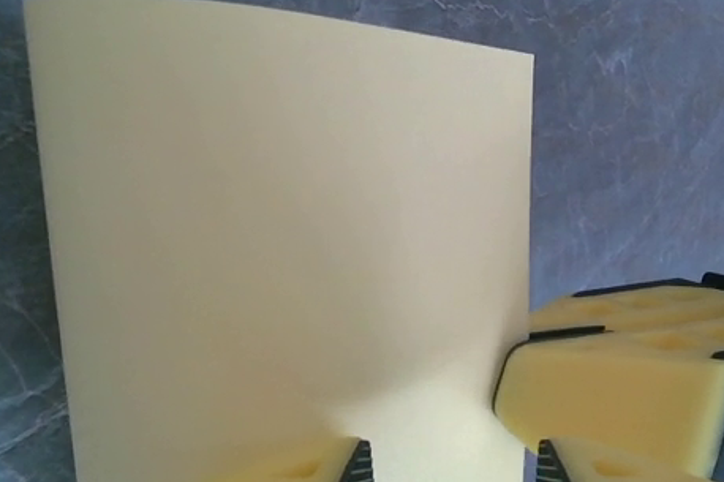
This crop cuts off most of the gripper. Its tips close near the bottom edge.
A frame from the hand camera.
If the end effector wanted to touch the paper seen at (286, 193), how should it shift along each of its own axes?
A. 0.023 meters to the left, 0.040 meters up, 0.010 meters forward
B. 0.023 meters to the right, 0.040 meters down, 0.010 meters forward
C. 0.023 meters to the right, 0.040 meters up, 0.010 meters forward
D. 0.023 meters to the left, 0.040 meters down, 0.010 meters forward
A. 0.023 meters to the left, 0.040 meters up, 0.010 meters forward
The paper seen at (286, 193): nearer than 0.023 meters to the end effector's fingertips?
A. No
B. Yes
A. No
